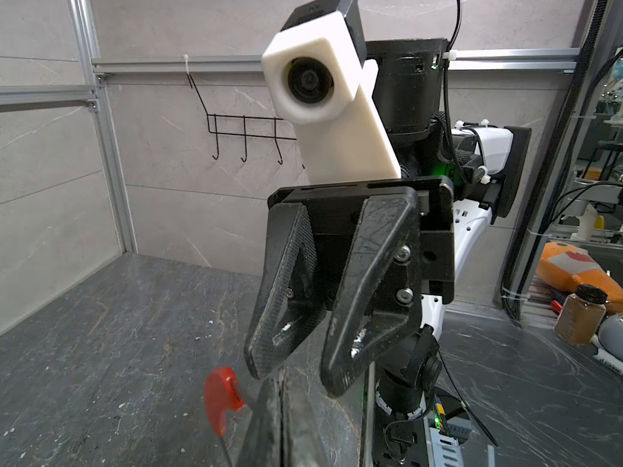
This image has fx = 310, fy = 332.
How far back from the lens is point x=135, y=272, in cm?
77.9 cm
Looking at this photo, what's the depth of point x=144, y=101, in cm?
73.1 cm
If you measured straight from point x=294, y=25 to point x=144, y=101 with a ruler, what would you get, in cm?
77.5 cm
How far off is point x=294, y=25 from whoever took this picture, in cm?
12.2 cm
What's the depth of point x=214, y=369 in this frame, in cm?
53.5 cm
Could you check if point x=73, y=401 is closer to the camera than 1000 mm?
yes
